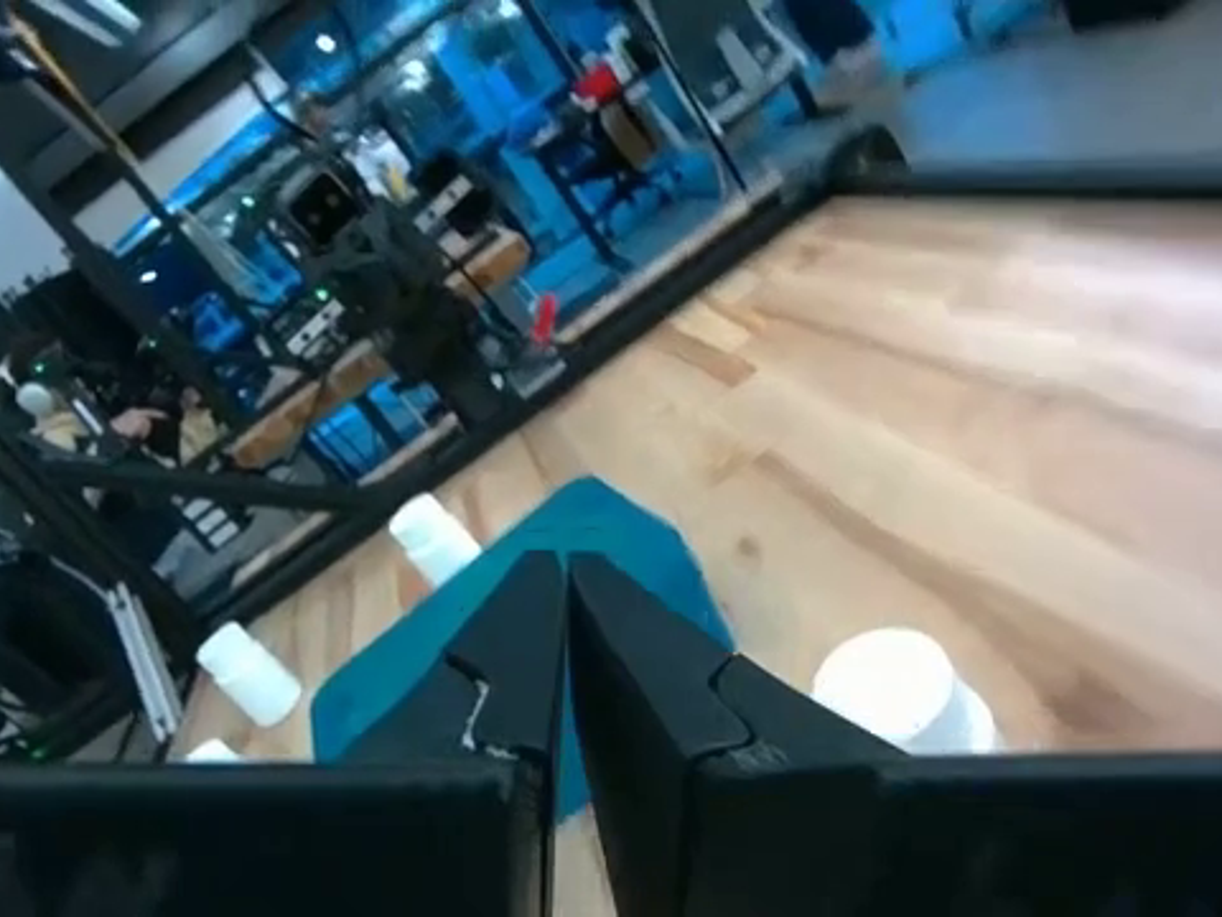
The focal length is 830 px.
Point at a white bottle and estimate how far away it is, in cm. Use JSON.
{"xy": [434, 536], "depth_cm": 53.5}
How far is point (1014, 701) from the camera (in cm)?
26.2
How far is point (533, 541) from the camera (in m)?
0.431
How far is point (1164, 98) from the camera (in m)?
2.359
